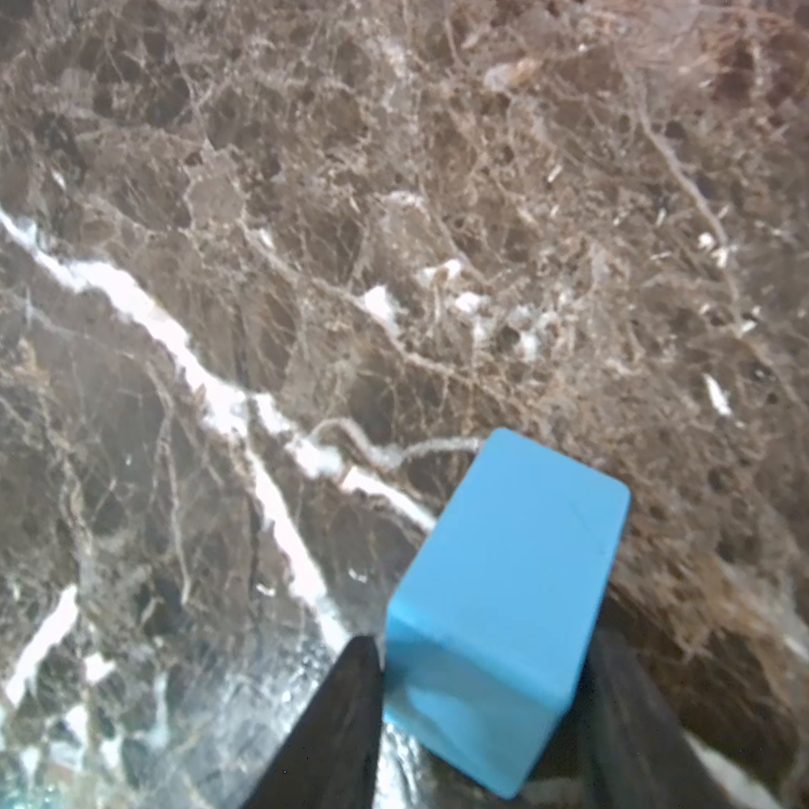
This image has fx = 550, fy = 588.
The blue block width? Measure in mm. Leave out the unit. Answer: 29
The blue block is how far from the camera? Measure in mm. Leave out the unit. Answer: 83
